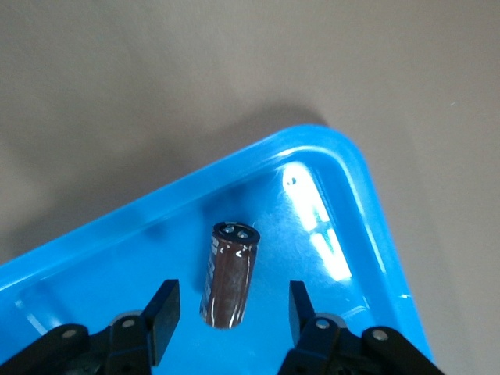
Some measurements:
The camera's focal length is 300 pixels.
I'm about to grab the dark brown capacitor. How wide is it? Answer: 2.5 cm.
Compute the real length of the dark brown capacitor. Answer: 6.4 cm.
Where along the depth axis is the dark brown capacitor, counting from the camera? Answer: 17.0 cm.
